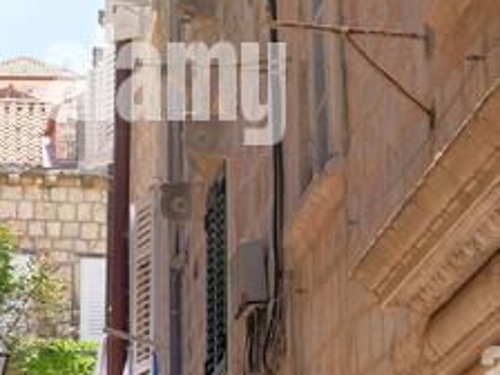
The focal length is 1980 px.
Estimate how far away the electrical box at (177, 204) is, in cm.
1640.6
